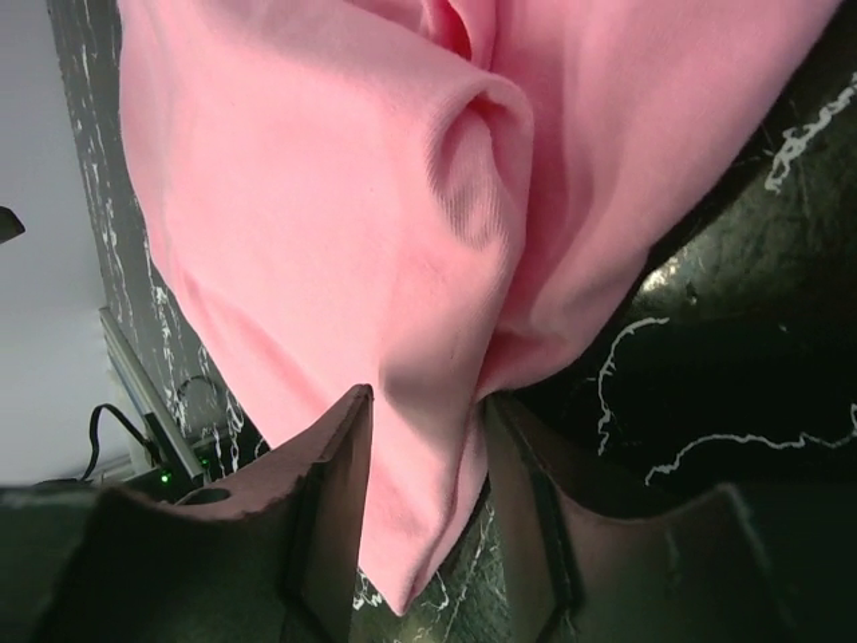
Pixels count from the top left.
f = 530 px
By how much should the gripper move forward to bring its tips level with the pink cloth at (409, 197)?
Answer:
1.3 cm
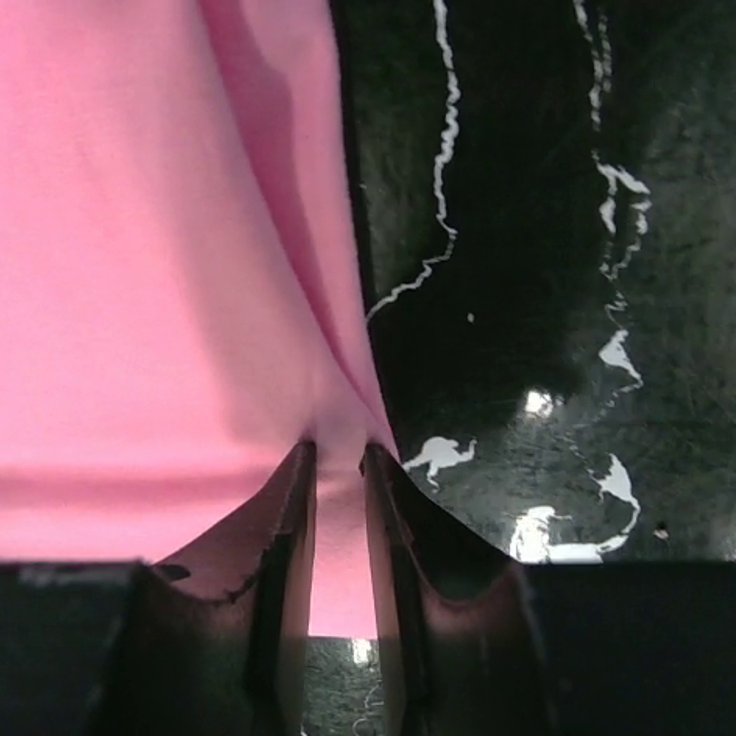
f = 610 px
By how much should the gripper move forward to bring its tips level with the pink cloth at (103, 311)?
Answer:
2.3 cm
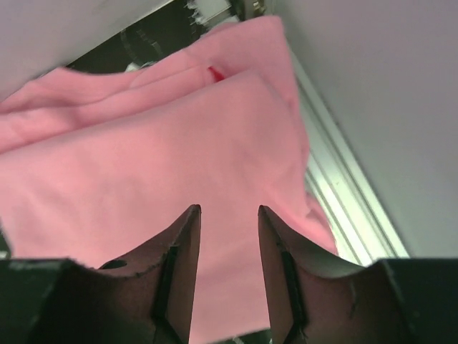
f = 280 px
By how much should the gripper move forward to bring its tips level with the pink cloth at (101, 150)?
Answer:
6.0 cm
